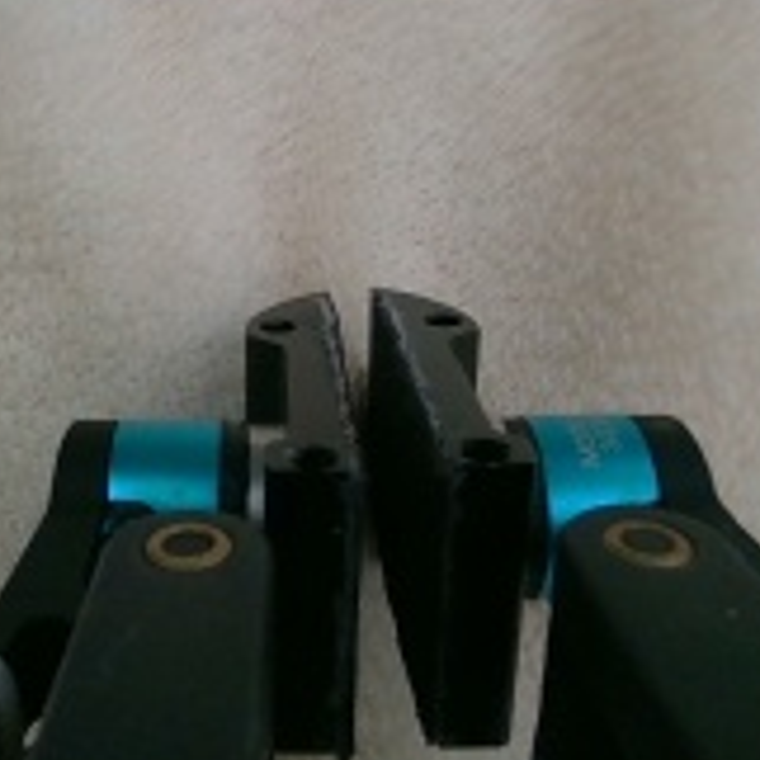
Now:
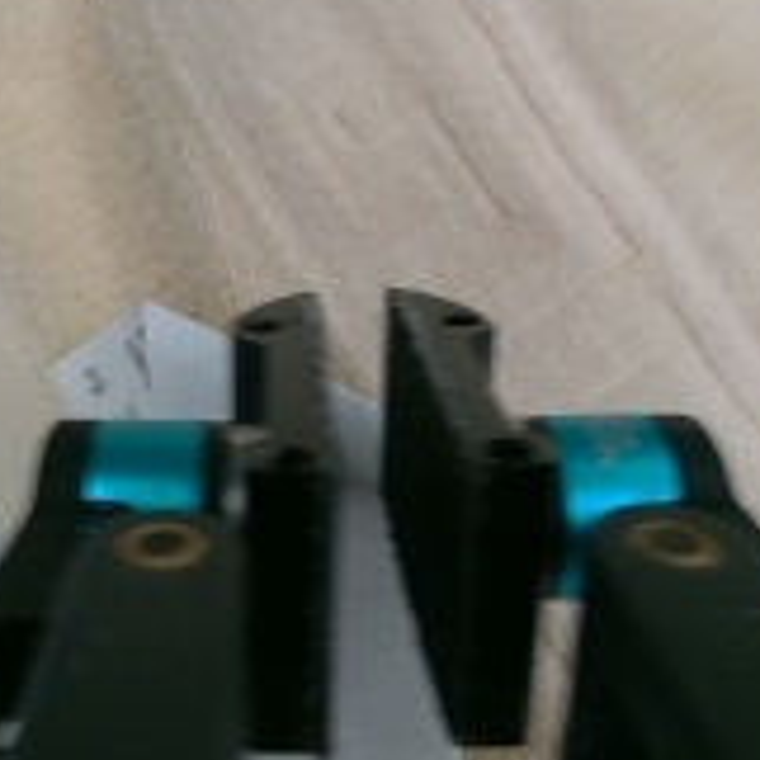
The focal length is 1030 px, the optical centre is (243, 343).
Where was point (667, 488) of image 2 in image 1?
on the gripper
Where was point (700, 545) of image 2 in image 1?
on the gripper
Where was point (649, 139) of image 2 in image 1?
out of view
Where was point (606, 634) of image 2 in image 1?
on the gripper
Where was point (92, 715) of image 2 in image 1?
on the gripper
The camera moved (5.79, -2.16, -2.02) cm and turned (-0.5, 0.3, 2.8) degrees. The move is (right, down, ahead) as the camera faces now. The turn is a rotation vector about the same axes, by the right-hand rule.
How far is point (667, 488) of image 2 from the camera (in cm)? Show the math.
Same point in image 1: it moves with the camera, so can't triangulate
Depth ≈ 8.0 cm
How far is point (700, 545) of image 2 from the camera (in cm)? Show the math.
Same point in image 1: it moves with the camera, so can't triangulate
Depth ≈ 7.0 cm
